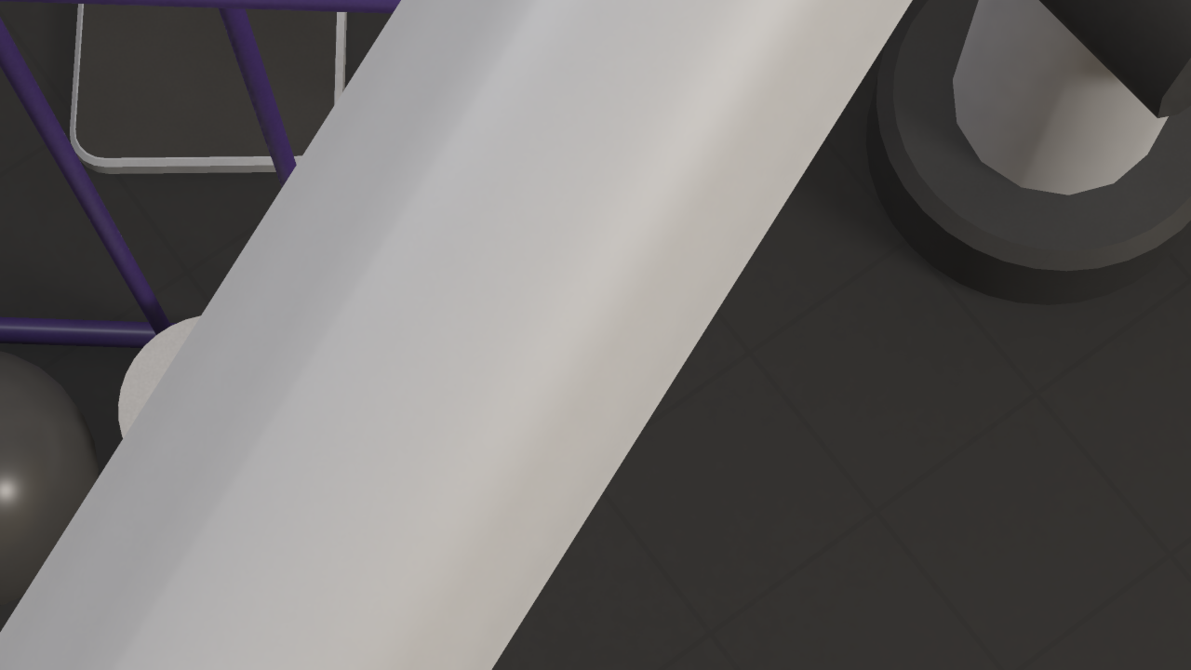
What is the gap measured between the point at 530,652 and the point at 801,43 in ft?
1.156

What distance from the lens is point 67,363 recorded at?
25.17 inches

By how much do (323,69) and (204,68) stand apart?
0.109ft

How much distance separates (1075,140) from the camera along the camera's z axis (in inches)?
22.94

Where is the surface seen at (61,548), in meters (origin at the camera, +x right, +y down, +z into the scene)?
(-0.066, 0.026, 0.292)

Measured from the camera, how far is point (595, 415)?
28.5cm

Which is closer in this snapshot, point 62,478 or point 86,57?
point 62,478

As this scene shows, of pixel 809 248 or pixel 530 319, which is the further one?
pixel 809 248

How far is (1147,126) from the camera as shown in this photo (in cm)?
58.4

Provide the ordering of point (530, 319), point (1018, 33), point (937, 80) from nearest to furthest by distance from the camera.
point (530, 319)
point (1018, 33)
point (937, 80)

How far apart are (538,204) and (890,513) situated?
0.365 m

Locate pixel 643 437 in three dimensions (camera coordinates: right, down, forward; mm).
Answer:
(13, 27, 632)

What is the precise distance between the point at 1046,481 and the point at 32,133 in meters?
0.295

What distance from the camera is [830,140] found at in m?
0.658

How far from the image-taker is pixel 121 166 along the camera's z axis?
650 mm

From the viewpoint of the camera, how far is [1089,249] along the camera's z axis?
61.0 centimetres

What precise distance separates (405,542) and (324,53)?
399 millimetres

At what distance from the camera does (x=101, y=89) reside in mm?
656

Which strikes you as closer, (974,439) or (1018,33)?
(1018,33)

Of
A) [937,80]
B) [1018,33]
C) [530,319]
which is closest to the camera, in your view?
[530,319]

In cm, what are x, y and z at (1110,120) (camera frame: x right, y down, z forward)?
(12.4, -5.2, 57.0)

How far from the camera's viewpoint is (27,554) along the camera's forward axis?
575 millimetres

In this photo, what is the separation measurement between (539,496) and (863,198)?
381mm
